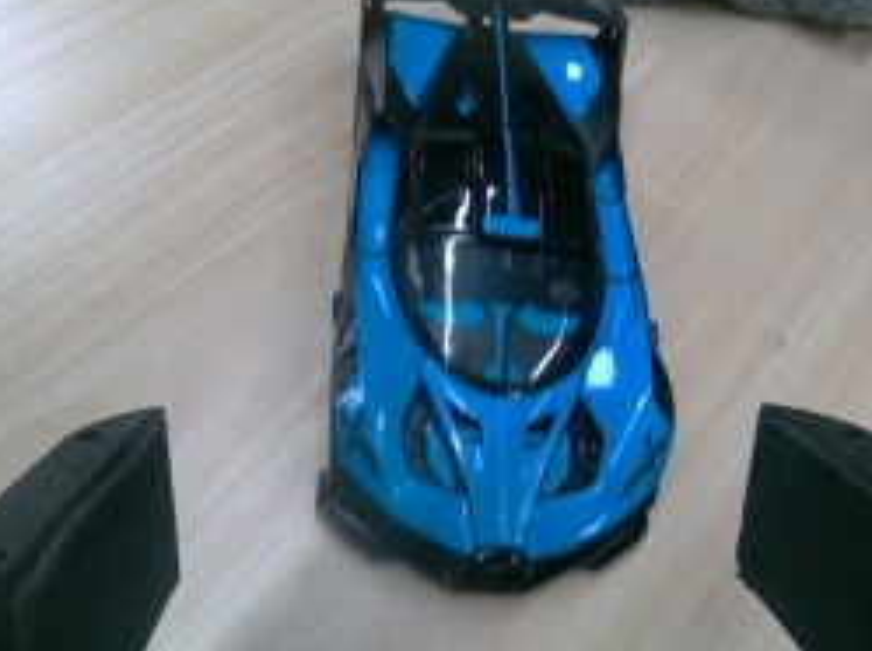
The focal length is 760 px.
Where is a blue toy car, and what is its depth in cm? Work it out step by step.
Pixel: (502, 418)
Edge pixels: (344, 285), (642, 285)
Size in the image = 642 - 344 = 298 px
Physical size ≈ 6.2 cm
Distance = focal length · physical size / size in the image = 760 · 6.2 / 298 = 15.8 cm
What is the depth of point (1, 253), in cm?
17.6
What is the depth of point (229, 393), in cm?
16.6
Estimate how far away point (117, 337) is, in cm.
16.9
